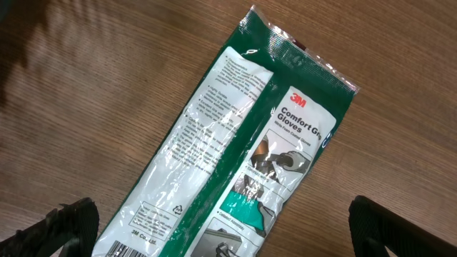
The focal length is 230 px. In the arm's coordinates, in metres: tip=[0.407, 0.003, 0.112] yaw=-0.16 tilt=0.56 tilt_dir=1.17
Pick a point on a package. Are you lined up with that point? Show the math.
Package: at (253, 130)
Going straight down, the gripper lands at: (209, 177)
Offset right in the image ~ 0.041 m
Offset up in the image ~ 0.043 m
Image right, in the arm's axes = (cos(yaw), sin(yaw)) = (cos(-0.16), sin(-0.16)) = (0.987, -0.159)
Image up, in the arm's axes = (-sin(yaw), cos(yaw)) = (0.159, 0.987)
Move = offset right * image right + offset up * image up = 0.041 * (0.987, -0.159) + 0.043 * (0.159, 0.987) = (0.047, 0.036) m
Goal = tip + move = (0.407, 0.003) + (0.047, 0.036) = (0.454, 0.039) m
Length of the move = sqrt(0.047**2 + 0.036**2) = 0.059 m
Lined up (within 0.02 m)? 0.059 >= 0.02, so no
